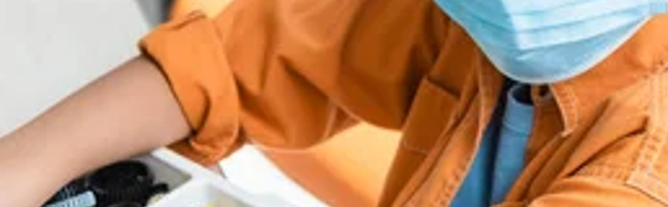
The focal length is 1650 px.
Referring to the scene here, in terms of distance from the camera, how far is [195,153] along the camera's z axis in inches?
43.3

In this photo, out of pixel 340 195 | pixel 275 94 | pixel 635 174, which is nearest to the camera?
pixel 635 174

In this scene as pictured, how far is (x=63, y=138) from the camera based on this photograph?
1.02 m

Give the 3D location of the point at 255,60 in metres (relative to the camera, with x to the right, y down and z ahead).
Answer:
(-0.05, -0.03, 1.10)

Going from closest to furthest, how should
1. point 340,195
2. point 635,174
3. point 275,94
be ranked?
point 635,174, point 275,94, point 340,195

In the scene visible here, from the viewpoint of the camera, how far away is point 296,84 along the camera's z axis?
1.11 m

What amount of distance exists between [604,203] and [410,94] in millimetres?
298

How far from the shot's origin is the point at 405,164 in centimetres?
110

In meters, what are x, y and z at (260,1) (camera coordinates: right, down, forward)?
(-0.05, -0.07, 1.12)

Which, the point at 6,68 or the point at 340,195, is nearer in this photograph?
the point at 6,68

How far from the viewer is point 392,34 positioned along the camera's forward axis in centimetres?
109

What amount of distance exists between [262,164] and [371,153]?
6.6 inches

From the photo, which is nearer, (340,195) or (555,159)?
(555,159)

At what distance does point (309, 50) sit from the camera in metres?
1.09

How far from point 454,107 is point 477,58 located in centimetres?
4

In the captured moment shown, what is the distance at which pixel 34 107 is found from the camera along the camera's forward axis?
1119mm

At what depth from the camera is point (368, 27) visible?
43.1 inches

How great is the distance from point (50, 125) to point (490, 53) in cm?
28

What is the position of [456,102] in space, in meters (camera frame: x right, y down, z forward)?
(0.08, 0.00, 1.05)

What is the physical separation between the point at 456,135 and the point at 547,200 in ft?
0.53

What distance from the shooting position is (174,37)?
42.7 inches

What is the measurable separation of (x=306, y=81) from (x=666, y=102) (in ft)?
1.01

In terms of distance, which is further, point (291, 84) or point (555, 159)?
point (291, 84)
